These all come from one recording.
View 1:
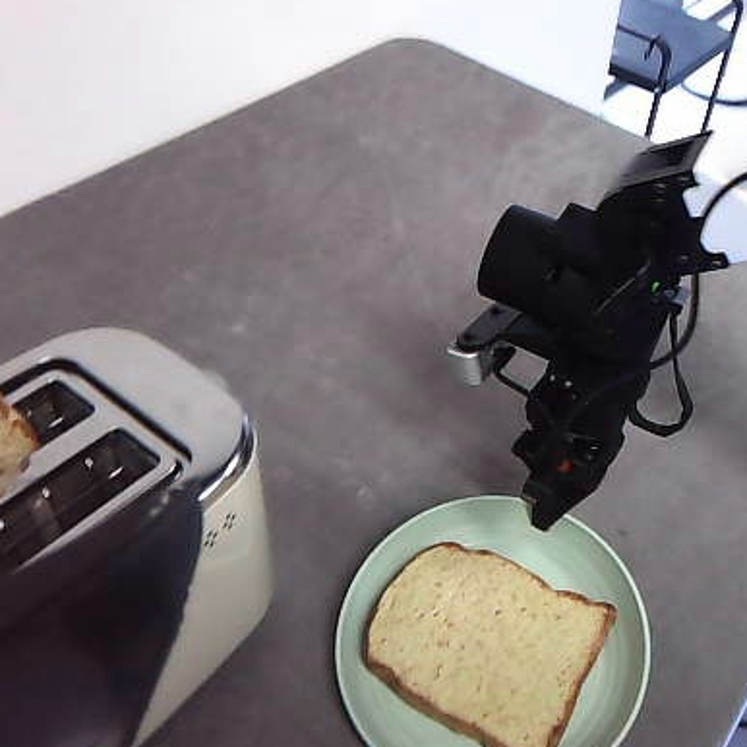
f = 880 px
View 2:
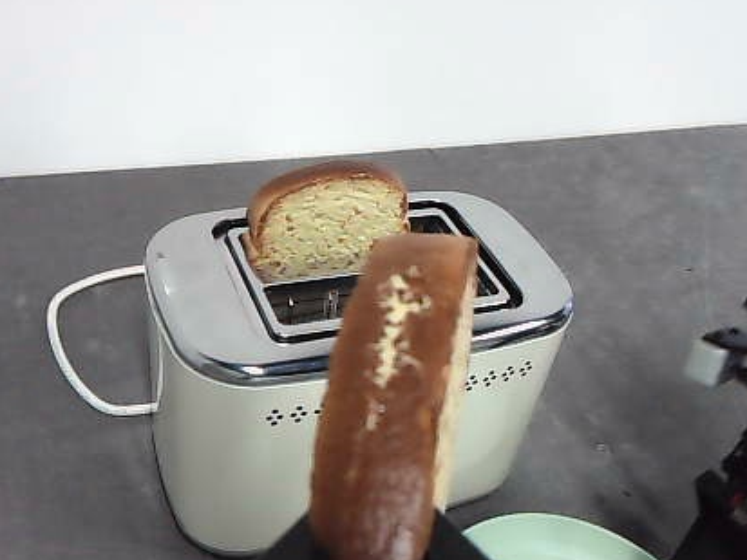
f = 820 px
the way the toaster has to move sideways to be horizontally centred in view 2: right.
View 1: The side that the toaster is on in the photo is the left.
